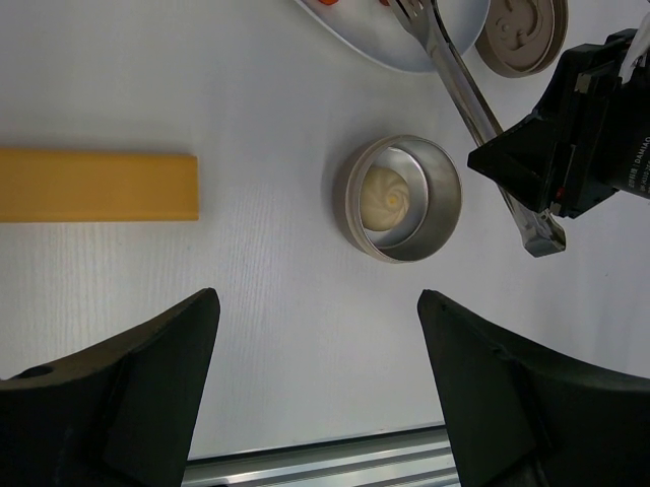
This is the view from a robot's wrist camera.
**Question:** To set a cup at the far right of the pair in the image, next to which object should it go, the lid or the beige ball?
**Answer:** The lid.

**Question:** After a horizontal flip of this frame, like a selfie preview, where would the lid appear: right or left?
**Answer:** Left.

**Question:** Trimming the picture strip by strip from its top, does the lid survive longer than the beige ball?
**Answer:** No.

